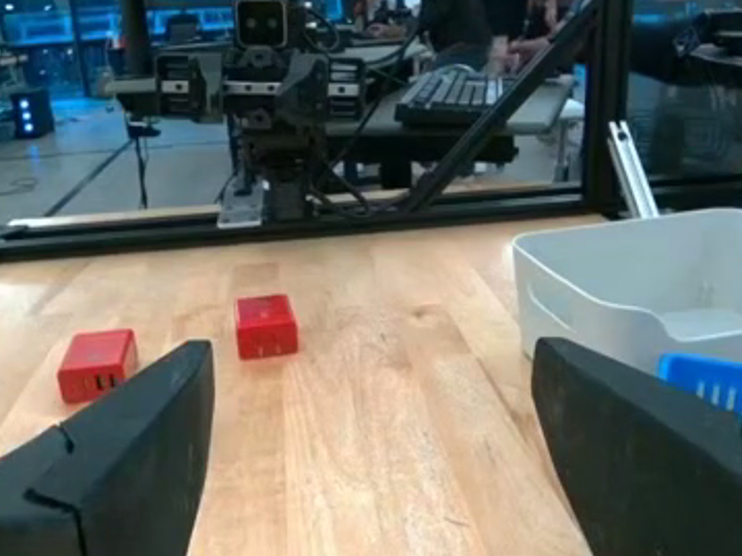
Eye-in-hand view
The red block at (265, 319) width? Answer in cm. 4.4 cm.
